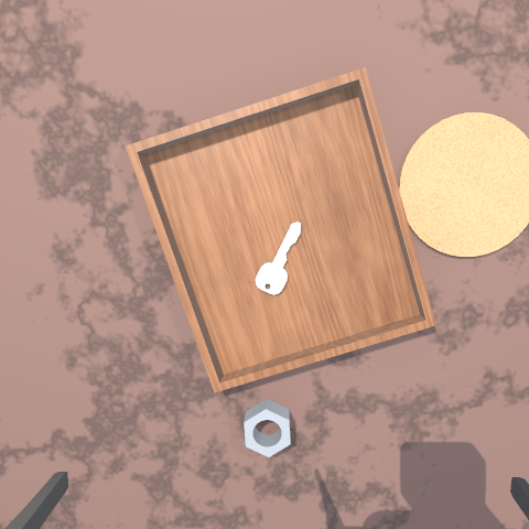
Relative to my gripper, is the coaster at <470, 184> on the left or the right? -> right
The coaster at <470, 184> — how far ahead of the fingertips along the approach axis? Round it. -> around 24 centimetres
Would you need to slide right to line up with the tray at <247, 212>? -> no
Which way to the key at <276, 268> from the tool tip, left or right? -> left
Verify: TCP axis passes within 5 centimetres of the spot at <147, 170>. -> no
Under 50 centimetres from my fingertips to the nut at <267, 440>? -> yes
